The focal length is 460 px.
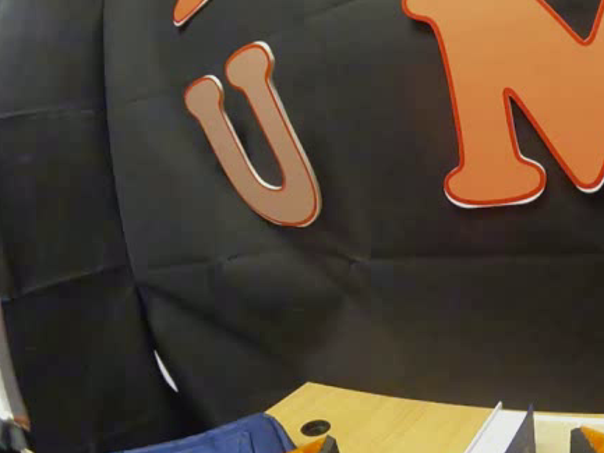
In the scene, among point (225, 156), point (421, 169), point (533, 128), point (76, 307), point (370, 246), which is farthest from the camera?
point (76, 307)

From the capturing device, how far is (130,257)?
106.4cm

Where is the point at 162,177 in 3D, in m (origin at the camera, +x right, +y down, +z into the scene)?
(-0.311, -0.119, 0.936)

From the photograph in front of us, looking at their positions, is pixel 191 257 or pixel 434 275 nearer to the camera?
pixel 434 275

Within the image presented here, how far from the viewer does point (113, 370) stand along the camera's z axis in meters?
0.96

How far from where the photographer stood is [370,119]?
576 millimetres

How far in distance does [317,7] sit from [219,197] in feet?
1.44

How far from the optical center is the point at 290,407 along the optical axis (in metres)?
0.83

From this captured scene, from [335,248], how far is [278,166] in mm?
175

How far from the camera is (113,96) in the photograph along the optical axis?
0.99 m

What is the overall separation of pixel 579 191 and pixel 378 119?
10.98 inches

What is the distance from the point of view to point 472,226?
535mm

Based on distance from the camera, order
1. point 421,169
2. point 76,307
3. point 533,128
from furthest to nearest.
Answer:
point 76,307 > point 421,169 > point 533,128

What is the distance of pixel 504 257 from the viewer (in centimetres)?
52.2

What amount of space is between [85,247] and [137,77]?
0.44 meters

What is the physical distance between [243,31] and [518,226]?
1.796 feet

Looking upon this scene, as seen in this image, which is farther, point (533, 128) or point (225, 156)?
point (225, 156)

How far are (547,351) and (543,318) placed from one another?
67 mm

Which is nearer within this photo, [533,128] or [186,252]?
[533,128]

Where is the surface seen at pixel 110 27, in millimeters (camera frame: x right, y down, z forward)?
(-533, -558, 957)

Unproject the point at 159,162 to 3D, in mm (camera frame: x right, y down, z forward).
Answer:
(-317, -155, 928)

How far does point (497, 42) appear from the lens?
423 mm

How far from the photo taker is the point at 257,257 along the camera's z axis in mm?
841
